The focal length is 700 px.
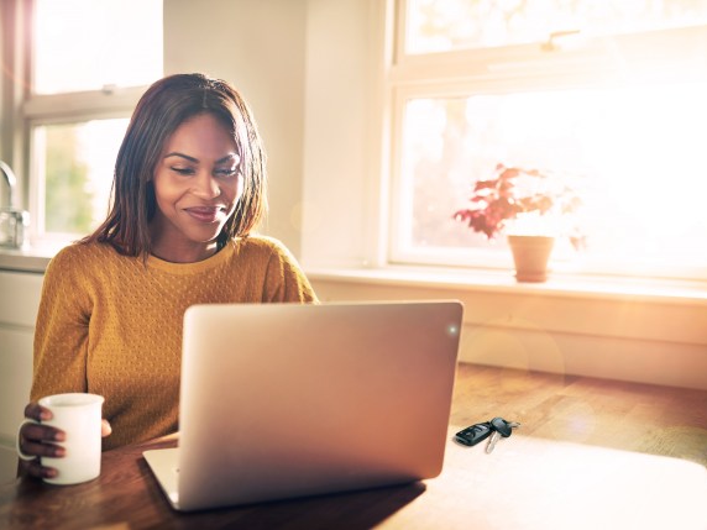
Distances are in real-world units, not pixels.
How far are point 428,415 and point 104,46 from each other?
8.96 feet

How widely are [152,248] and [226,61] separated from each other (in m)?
1.16

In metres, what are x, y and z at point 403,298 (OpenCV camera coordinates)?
(0.14, 0.09, 1.97)

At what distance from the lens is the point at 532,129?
6.92 feet

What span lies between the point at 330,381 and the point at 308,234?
1614 mm

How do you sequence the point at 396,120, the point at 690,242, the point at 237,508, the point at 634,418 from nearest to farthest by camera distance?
the point at 237,508
the point at 634,418
the point at 690,242
the point at 396,120

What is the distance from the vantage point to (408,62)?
2223 mm

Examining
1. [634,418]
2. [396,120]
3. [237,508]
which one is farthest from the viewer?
[396,120]

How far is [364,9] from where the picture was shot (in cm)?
223

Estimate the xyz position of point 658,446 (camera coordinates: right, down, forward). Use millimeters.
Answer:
(473, 282, 1084)

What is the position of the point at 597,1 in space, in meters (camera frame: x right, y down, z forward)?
(0.70, -0.75, 2.01)

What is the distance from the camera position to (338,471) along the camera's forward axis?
80cm

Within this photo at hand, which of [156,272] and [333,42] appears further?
[333,42]

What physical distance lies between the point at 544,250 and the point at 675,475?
3.20 feet

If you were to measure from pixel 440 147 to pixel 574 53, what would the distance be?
0.50 meters

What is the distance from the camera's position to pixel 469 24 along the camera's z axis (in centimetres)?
218

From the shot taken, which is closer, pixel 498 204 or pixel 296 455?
pixel 296 455

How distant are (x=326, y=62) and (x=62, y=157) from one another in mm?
1519

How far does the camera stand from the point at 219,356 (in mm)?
715

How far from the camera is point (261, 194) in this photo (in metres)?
1.50

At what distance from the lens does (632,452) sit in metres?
1.05

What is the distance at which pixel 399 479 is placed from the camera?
85cm

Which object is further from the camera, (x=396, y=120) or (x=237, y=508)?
(x=396, y=120)
